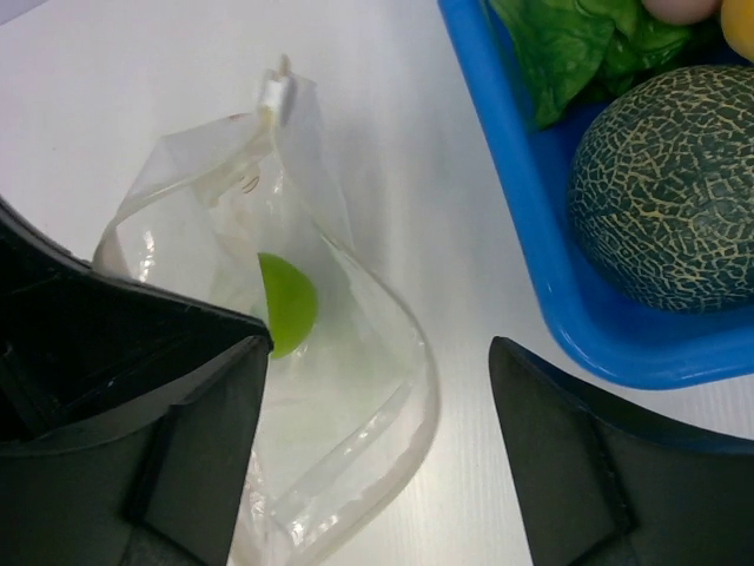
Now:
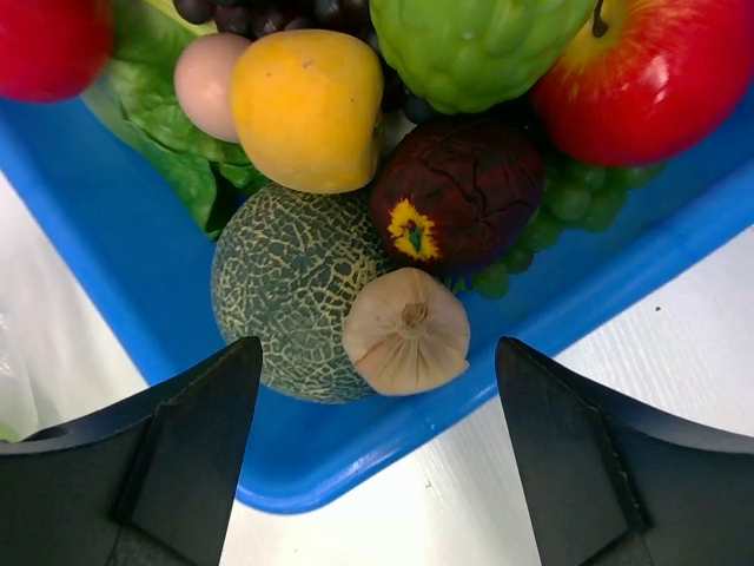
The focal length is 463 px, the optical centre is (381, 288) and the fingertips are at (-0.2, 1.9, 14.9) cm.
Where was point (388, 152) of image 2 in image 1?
out of view
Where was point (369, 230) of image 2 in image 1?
out of view
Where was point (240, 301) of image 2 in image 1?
[660, 157]
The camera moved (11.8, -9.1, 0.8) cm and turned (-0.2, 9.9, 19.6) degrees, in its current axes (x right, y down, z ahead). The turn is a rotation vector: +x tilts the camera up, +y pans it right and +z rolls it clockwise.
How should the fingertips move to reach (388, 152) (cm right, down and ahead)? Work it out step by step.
In image 1: out of view, so can't triangulate
Depth: about 20.5 cm
Right of the camera = (x - centre x) * depth / focal length = (388 - 381) * 20.5 / 463 = 0.3 cm
Down from the camera = (y - centre y) * depth / focal length = (152 - 288) * 20.5 / 463 = -6.0 cm
Offset = (right, down, depth) - fingertips = (0.3, -6.0, 20.5) - (-0.2, 1.9, 14.9) = (0.5, -7.9, 5.6) cm
Between the fingers? no
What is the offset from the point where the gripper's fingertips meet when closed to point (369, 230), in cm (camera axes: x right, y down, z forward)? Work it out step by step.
In image 1: out of view, so can't triangulate
Depth: about 19.7 cm
Right of the camera = (x - centre x) * depth / focal length = (369 - 381) * 19.7 / 463 = -0.5 cm
Down from the camera = (y - centre y) * depth / focal length = (230 - 288) * 19.7 / 463 = -2.5 cm
Offset = (right, down, depth) - fingertips = (-0.5, -2.5, 19.7) - (-0.2, 1.9, 14.9) = (-0.3, -4.4, 4.8) cm
Between the fingers? no
